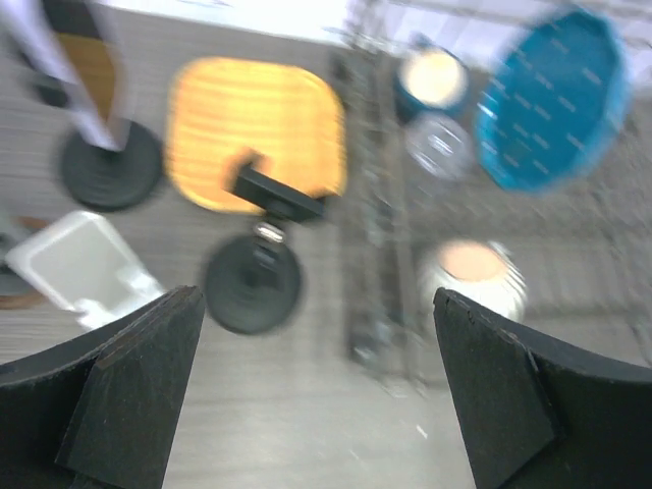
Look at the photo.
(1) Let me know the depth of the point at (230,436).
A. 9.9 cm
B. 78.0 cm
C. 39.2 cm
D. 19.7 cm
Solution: C
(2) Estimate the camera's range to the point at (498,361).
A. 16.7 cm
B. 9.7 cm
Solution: B
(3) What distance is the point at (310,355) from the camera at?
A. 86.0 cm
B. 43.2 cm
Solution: B
